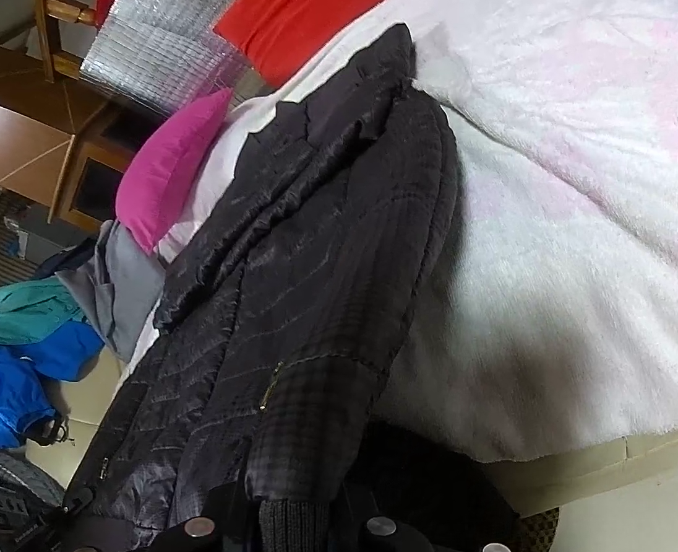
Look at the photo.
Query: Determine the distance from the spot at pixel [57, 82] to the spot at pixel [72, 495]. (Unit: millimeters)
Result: Going straight from the spot at pixel [57, 82] to the spot at pixel [72, 495] covers 1386 mm.
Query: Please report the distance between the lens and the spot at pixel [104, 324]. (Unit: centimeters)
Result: The distance between the lens and the spot at pixel [104, 324] is 86.3 cm.
